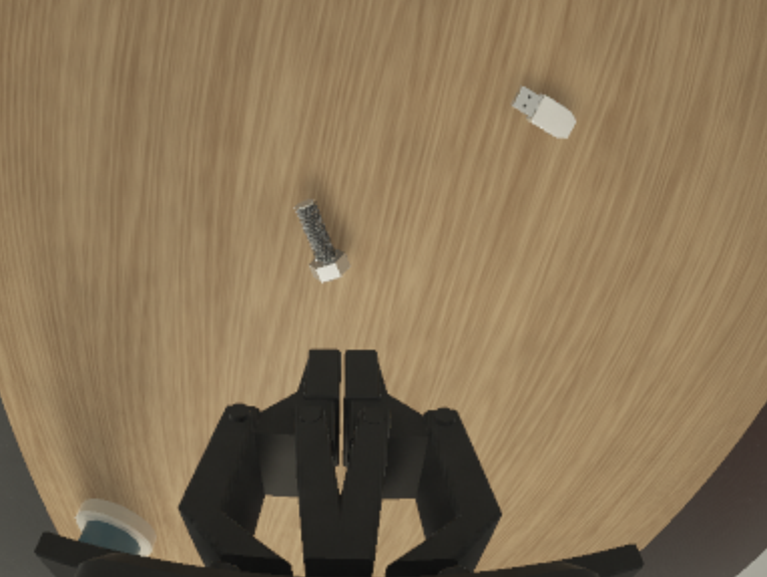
[request] how do i move the hand so it points straight at the plug located at (545, 113), left/right and up/down
I need it in centimetres. Digits only. Count right and down as positive.
[reply] +10.1, -5.9
[request] Is the bolt located at (322, 246) further left than the gripper is? Write 1 for yes and 0 for no.
[reply] 1
[request] Can you tell how far the plug located at (545, 113) is from the camera? I need it in centimetres. Digits only.
[reply] 21.2
[request] If the gripper moves 20 cm in the direction it points, is it still short of the bolt located at (322, 246), or not? Write 1 for yes and 0 for no.
[reply] 0
[request] How far must the end effector travel sideways and vertically to aim directly at the spot at (611, 173)? I need it in centimetres. Digits only. Use signs: + is right and down.
[reply] +15.2, -2.7
[request] what is distance of the spot at (611, 173) to the camera
I need it in centimetres. Digits only.
[reply] 23.2
[request] Is the spot at (482, 248) left or right of the gripper, and by how much? I need it in centimetres. Digits only. Positive means right.
[reply] +7.7
[request] Teleop check — nudging the hand 20 cm forward, would it still be short of the spot at (482, 248)? Write 1 for yes and 0 for no.
[reply] 0
